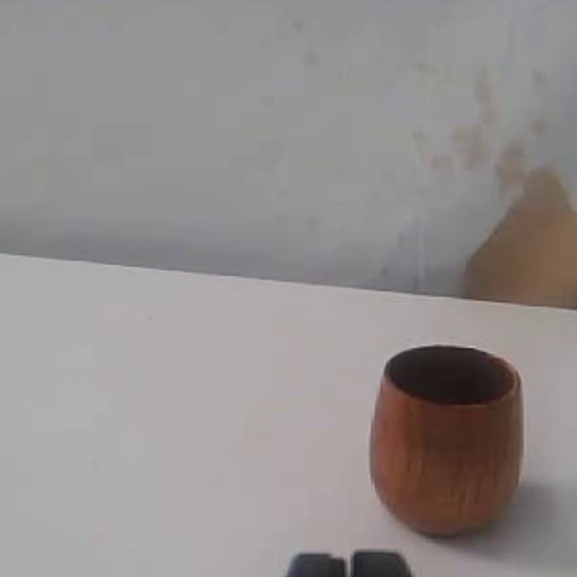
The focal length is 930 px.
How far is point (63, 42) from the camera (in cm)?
73.2
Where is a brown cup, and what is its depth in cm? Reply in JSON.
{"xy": [445, 449], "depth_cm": 42.5}
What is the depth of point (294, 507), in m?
0.481
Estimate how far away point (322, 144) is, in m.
0.736
